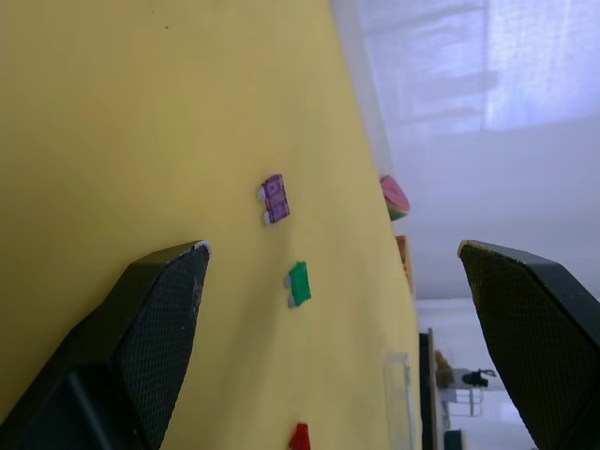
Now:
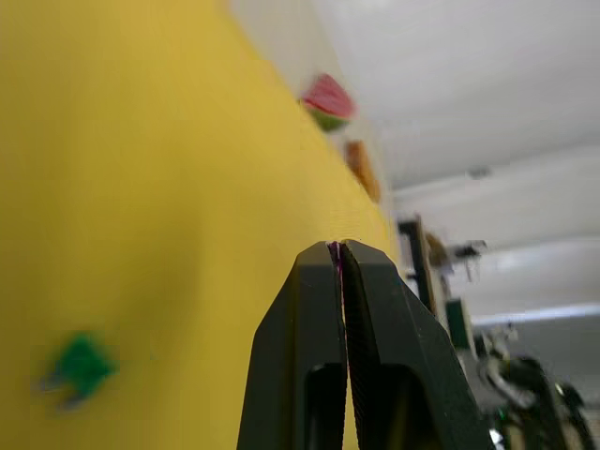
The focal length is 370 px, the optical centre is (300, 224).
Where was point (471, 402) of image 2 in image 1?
on the gripper
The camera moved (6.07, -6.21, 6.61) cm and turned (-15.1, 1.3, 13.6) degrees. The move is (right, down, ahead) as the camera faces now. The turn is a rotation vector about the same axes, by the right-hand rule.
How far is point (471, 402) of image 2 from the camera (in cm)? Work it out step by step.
In image 1: it moves with the camera, so can't triangulate
Depth by eye ≈ 5.5 cm
